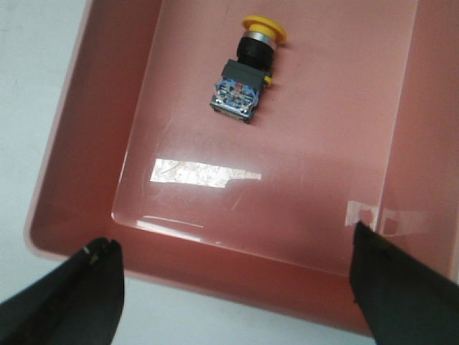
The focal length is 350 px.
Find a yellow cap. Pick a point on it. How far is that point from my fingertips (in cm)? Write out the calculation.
Where the fingertips would meet: pixel (236, 261), depth ≈ 11.7 cm
Yellow cap: pixel (260, 24), depth ≈ 28.2 cm
Ahead = object depth - fingertip depth = 28.2 - 11.7 = 16.5 cm
Right of the fingertips ≈ 2.4 cm
Down from the fingertips ≈ -14.2 cm
Straight-line distance = √(ahead² + right² + down²) = √(16.5² + 2.4² + (-14.2)²) = 21.9 cm
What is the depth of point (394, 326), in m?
0.089
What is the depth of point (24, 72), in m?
0.324
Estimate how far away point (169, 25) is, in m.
0.318
